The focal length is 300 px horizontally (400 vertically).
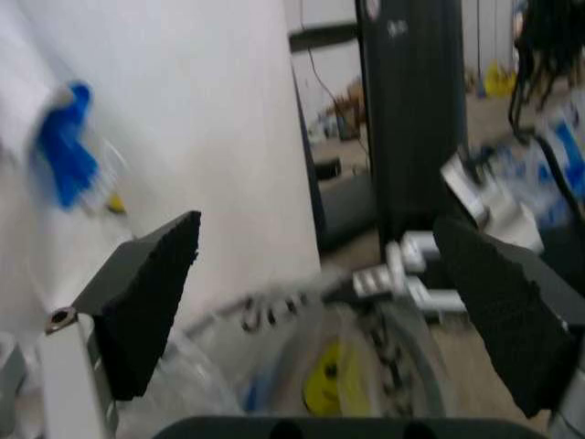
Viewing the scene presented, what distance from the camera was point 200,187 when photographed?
1.595ft

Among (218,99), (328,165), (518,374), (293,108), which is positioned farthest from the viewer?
(328,165)

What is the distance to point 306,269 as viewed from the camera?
0.714 meters

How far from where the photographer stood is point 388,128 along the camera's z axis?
2.236 ft

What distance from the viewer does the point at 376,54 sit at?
2.174ft

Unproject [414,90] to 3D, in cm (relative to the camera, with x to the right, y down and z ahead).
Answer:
(26.7, -21.8, 63.6)

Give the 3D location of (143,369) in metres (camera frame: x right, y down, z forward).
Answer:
(-0.042, 0.031, 0.084)

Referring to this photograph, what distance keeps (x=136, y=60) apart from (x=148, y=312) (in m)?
0.405

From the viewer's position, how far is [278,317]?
269 millimetres

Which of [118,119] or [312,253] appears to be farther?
[312,253]

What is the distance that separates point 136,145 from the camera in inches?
15.99

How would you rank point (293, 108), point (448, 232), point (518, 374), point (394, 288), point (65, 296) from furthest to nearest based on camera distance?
point (293, 108), point (65, 296), point (394, 288), point (448, 232), point (518, 374)

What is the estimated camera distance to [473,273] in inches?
4.00

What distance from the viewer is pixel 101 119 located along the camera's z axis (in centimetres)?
37.2

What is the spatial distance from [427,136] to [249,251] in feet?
1.397

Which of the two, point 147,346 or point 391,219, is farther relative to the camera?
point 391,219

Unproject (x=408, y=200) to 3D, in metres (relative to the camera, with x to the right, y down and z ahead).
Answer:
(0.275, -0.042, 0.696)

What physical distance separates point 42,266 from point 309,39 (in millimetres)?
972

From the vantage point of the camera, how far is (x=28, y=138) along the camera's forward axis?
0.233m

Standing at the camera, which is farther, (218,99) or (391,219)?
(391,219)

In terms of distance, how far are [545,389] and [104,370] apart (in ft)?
0.367

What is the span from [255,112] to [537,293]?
1.801 ft

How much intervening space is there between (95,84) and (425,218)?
0.654 metres
